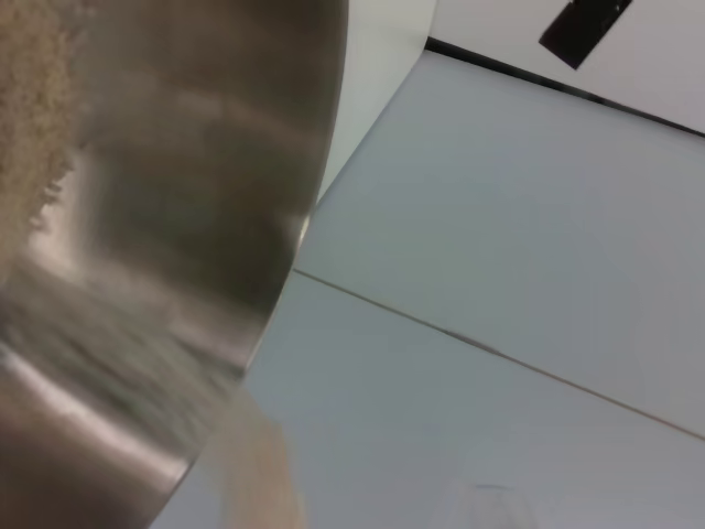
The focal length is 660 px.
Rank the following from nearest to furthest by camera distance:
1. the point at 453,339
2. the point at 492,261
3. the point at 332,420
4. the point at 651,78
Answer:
the point at 332,420
the point at 453,339
the point at 492,261
the point at 651,78

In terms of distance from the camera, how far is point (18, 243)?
0.235m

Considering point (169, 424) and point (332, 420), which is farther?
point (332, 420)

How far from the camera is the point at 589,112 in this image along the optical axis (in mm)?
762

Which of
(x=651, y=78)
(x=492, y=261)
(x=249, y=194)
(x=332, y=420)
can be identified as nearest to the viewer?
(x=249, y=194)

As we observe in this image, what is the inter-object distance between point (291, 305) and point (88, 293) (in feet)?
0.996

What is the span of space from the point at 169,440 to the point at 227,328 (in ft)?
0.154

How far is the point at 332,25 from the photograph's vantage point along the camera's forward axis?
21.7cm

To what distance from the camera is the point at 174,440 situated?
0.792 feet

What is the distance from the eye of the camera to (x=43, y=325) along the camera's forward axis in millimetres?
237

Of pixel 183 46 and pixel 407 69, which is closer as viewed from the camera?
pixel 183 46

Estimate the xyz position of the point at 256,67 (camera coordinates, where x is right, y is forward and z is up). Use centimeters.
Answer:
(-3.5, 22.9, 6.8)

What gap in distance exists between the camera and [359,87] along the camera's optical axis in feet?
2.009

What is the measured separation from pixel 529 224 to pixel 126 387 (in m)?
0.469

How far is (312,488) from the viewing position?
1.469ft

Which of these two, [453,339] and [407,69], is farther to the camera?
[407,69]

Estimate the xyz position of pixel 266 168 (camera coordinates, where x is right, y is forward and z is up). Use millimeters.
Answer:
(-35, 252, 37)

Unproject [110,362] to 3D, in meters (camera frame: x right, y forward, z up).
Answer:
(-0.090, 0.243, -0.035)

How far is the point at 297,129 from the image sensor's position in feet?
0.803

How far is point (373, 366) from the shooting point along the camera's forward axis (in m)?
0.514

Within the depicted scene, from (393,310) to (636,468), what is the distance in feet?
0.698

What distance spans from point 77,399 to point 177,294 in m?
0.051

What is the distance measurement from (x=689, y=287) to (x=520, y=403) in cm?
21.3
